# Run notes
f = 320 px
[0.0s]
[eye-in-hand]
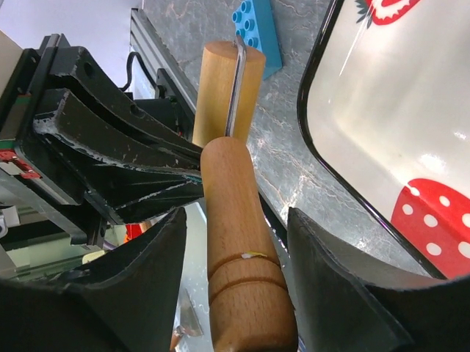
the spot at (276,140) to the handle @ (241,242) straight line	7 inches
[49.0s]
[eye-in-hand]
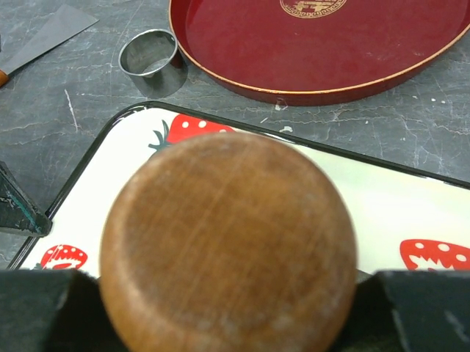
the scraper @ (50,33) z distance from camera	16 inches
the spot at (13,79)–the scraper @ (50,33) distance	3 inches
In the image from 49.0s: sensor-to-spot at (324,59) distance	11 inches
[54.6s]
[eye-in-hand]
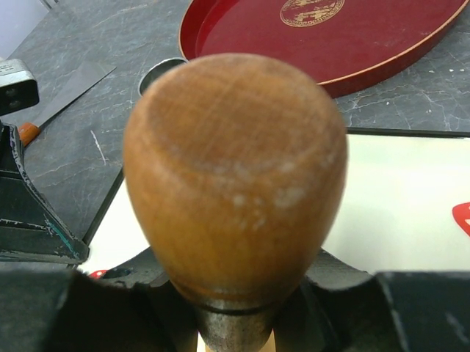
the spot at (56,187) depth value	13 inches
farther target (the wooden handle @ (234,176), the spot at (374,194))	the spot at (374,194)
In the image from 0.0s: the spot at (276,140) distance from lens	12 inches
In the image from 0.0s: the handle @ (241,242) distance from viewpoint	5 inches
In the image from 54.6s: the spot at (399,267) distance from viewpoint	7 inches
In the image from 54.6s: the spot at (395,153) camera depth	9 inches
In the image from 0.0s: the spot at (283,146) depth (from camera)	11 inches
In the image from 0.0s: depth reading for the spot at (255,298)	4 inches
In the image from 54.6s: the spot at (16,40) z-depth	26 inches
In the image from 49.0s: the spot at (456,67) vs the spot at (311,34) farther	the spot at (311,34)
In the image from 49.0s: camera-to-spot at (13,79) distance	15 inches
